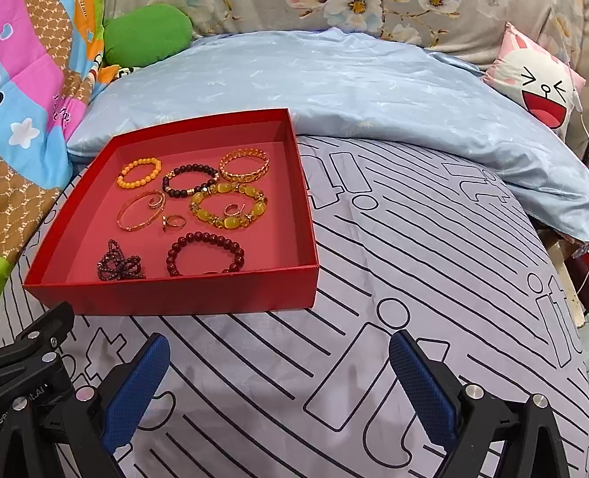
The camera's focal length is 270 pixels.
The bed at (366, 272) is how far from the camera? It's roughly 8.2 inches from the lens.
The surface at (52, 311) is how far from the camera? It's roughly 3.9 inches from the lens.
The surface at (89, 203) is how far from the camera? It's roughly 9.6 inches from the lens.
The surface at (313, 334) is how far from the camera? It's roughly 6.9 inches from the lens.
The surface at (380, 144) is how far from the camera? It's roughly 13.3 inches from the lens.
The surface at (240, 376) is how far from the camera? It's roughly 6.1 inches from the lens.
